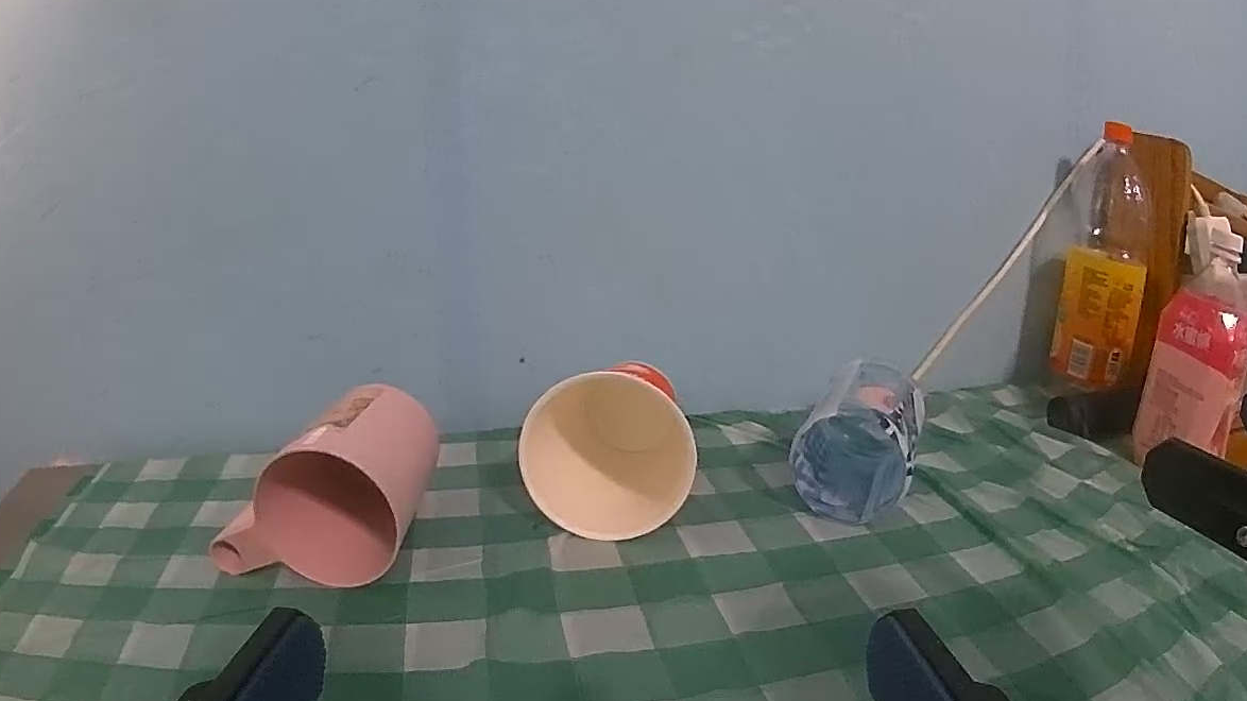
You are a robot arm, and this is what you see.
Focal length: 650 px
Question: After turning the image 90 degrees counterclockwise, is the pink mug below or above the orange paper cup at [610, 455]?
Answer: below

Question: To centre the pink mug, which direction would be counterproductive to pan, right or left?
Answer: right

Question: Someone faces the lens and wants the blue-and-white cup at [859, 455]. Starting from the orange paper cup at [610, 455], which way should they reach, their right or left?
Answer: left

